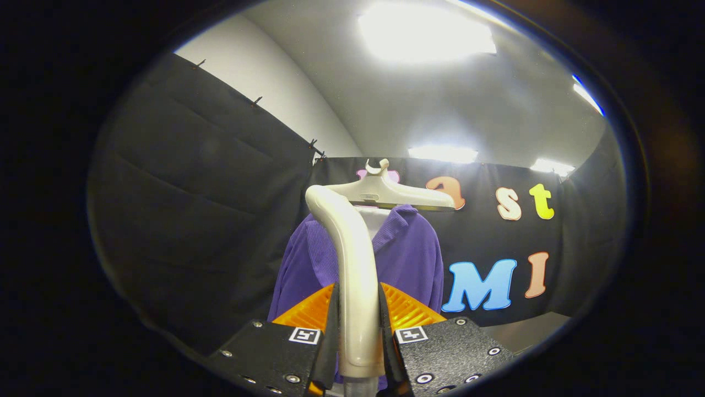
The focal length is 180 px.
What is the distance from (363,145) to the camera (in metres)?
3.622

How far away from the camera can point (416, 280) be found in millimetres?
293

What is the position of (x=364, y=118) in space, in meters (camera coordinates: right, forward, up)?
(0.104, 2.745, 1.690)

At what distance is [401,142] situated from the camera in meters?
3.214

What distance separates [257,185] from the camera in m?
0.856

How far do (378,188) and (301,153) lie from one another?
1016 mm

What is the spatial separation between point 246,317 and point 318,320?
39.14 inches

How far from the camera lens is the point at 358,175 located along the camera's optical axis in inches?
46.14

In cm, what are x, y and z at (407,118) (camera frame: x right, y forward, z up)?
(79.2, 249.6, 159.7)

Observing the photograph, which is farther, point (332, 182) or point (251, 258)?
point (332, 182)

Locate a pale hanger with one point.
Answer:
(378,166)

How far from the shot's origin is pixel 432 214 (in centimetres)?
90.9

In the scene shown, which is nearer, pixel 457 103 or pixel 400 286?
pixel 400 286

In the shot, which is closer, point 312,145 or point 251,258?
point 251,258

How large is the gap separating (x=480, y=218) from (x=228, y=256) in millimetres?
1282

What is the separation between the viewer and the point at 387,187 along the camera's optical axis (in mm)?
425

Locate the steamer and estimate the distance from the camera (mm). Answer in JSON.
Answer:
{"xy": [352, 248], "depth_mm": 127}

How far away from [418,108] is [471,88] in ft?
3.060

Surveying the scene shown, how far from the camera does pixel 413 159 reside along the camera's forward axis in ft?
3.758
